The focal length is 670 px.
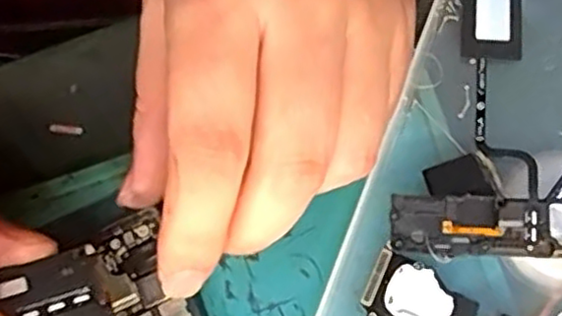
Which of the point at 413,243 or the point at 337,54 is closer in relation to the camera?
the point at 337,54

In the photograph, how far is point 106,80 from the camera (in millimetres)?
241

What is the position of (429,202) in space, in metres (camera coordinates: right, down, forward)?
(0.045, 0.014, 0.201)

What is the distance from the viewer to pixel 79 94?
242mm

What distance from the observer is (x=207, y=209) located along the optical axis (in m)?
0.178

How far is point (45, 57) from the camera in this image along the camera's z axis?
0.801ft

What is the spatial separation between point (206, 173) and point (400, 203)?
61 mm

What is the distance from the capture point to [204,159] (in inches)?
6.73

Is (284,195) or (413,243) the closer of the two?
(284,195)

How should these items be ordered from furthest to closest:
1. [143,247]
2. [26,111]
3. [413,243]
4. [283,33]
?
[26,111] > [143,247] > [413,243] > [283,33]

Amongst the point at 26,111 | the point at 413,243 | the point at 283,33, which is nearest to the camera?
the point at 283,33

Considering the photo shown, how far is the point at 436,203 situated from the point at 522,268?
36 mm

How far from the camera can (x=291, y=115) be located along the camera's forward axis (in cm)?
17.0

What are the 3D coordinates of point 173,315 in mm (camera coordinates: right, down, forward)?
(-29, 46, 216)

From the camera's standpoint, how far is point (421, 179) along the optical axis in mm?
204

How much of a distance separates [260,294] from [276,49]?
0.278 ft

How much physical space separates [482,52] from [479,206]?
51 mm

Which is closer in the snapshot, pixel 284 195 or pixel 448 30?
pixel 284 195

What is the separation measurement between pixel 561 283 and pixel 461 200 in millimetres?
42

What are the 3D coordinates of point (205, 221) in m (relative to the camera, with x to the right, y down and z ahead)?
(-0.018, 0.015, 0.180)

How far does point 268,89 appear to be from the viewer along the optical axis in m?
0.173

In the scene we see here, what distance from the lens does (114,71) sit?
0.787 ft
